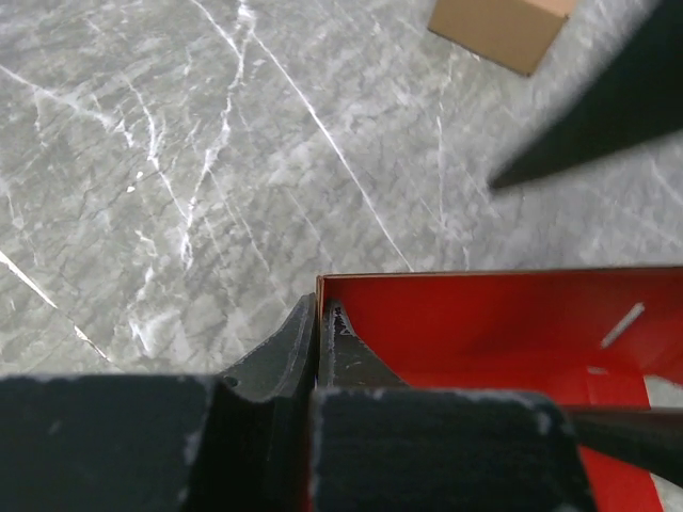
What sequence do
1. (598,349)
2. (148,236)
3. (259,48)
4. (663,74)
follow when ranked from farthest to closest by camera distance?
(259,48) → (148,236) → (598,349) → (663,74)

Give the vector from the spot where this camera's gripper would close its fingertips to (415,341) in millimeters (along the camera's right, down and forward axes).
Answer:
(38, 18, 30)

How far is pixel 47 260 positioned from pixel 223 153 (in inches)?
4.41

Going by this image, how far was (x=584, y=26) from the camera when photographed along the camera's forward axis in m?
0.384

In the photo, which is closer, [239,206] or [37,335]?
[37,335]

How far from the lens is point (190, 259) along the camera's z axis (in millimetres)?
223

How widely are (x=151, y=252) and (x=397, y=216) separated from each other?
0.466 ft

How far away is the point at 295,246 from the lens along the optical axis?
236 mm

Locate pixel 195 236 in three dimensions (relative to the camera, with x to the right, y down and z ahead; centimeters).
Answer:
(-7.9, -1.2, 23.0)

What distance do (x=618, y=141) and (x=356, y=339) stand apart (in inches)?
3.21

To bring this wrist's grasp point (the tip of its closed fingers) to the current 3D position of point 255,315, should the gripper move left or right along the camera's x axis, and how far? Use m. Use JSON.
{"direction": "left", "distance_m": 0.038}

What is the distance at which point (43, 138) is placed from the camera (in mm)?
242

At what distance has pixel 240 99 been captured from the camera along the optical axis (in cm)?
27.8

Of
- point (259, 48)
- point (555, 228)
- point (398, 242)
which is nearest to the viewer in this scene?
point (398, 242)

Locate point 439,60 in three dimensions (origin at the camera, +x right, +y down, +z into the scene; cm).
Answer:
(7.8, -15.7, 32.8)

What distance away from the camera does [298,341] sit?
0.100 metres

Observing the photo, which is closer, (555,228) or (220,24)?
(555,228)

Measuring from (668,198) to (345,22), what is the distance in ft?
0.909

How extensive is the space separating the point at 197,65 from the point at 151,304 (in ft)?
0.573

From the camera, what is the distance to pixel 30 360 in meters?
0.190

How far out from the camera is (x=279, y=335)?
4.18 inches

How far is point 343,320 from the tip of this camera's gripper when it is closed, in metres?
0.031

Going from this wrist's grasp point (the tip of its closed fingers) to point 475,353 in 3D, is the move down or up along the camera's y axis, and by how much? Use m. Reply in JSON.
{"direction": "down", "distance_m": 0.026}

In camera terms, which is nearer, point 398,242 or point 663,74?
point 663,74

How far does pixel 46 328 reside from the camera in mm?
197

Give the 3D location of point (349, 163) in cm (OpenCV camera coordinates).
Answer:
(0.6, -6.1, 26.8)

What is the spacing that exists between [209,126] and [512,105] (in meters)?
0.225
